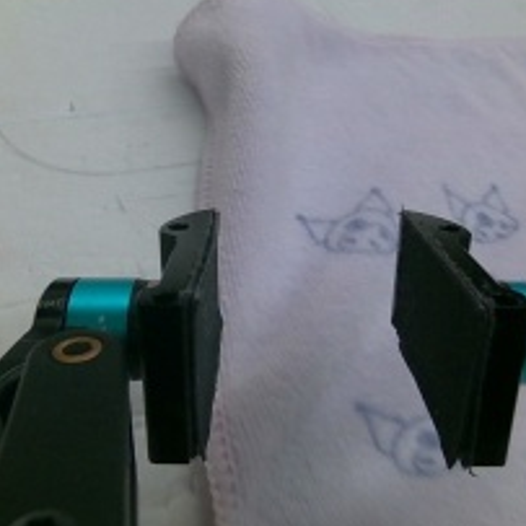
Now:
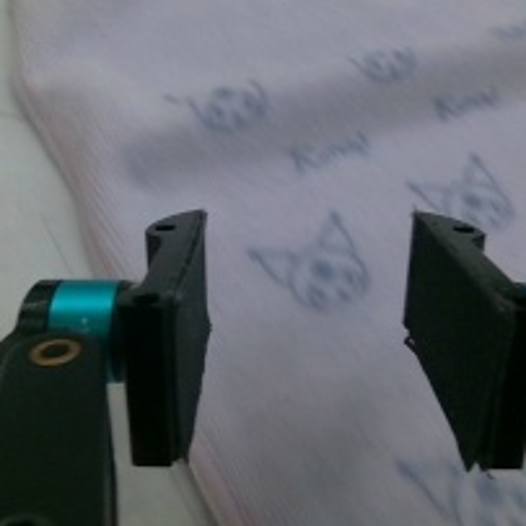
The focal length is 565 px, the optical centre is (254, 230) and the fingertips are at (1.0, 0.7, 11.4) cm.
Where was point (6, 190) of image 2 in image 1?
[19, 247]
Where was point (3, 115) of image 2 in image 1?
[28, 159]
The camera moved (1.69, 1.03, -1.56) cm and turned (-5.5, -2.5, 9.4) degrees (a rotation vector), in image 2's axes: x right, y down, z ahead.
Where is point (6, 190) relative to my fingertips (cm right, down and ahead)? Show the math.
Same point in image 1: (19, 247)
Lens distortion: small
Corrected for the turn = (19, 247) rotated by (5.5, 2.5, -9.4) degrees = (49, 229)
Disparity in x = 49 - 6 = 43 px
Pixels from centre = 49 - 254 = -205 px
Depth = (focal length * move right - pixels from centre * move ahead) / disparity = (565 * 1.69 - (-205) * (-1.56)) / 43 = (954.85 - 319.8) / 43 = 635.05 / 43 = 14.8 cm
Right of the camera = (x - centre x) * depth / focal length = (6 - 254) * 14.8 / 565 = -6.5 cm
Down from the camera = (y - centre y) * depth / focal length = (190 - 230) * 14.8 / 565 = -1.0 cm
Offset = (right, down, depth) - fingertips = (-6.5, -1.0, 14.8) - (1.0, 0.7, 11.4) = (-7.5, -1.7, 3.4) cm
Between the fingers? no
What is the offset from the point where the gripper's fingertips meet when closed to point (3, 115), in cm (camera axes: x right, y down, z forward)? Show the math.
Same point in image 1: (28, 159)
Lens distortion: small
Corrected for the turn = (28, 159) rotated by (5.5, 2.5, -9.4) degrees = (40, 141)
Disparity in x = 40 - 3 = 37 px
Pixels from centre = 40 - 254 = -214 px
Depth = (focal length * move right - pixels from centre * move ahead) / disparity = (565 * 1.69 - (-214) * (-1.56)) / 37 = (954.85 - 333.84) / 37 = 621.01 / 37 = 16.8 cm
Right of the camera = (x - centre x) * depth / focal length = (3 - 254) * 16.8 / 565 = -7.5 cm
Down from the camera = (y - centre y) * depth / focal length = (115 - 230) * 16.8 / 565 = -3.4 cm
Offset = (right, down, depth) - fingertips = (-7.5, -3.4, 16.8) - (1.0, 0.7, 11.4) = (-8.5, -4.1, 5.4) cm
Between the fingers? no
